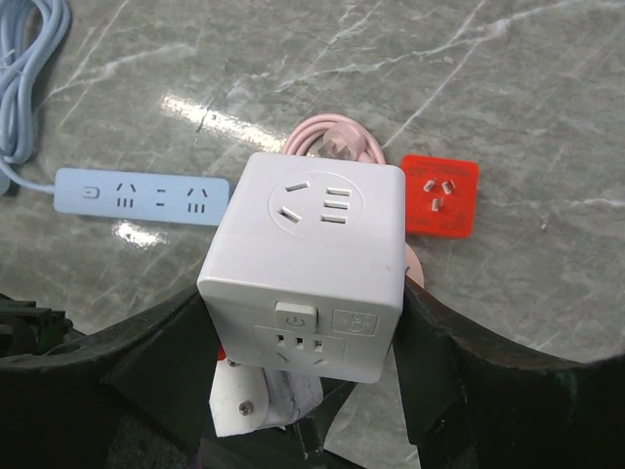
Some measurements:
sensor-to-light blue power strip at 113,194 distance ... 0.358 m
Euclidean distance the plug at 300,280 to the light blue power strip at 113,194 ... 0.318 m
camera depth of the plug at 300,280 ... 0.106 m
required jaw opening for the plug at 300,280 ... 0.057 m
